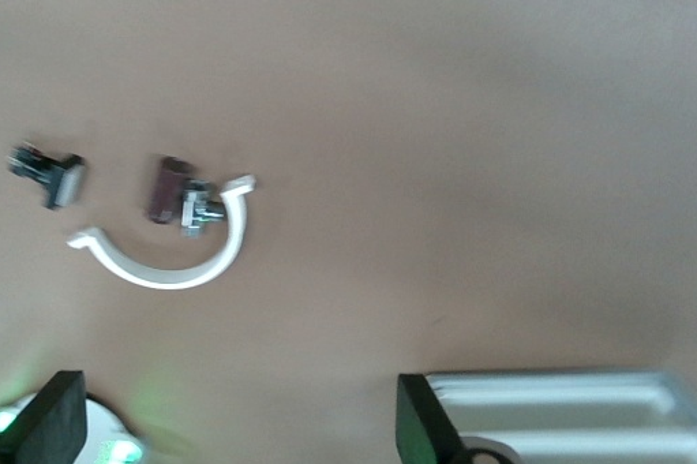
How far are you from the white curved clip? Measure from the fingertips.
16.4in.

